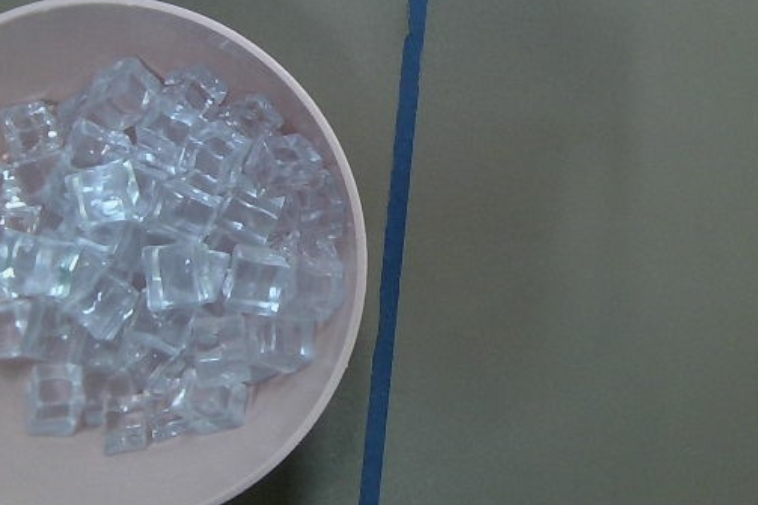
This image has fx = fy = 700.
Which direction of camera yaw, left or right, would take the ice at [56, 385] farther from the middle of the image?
right
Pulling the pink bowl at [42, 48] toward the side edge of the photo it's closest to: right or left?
left
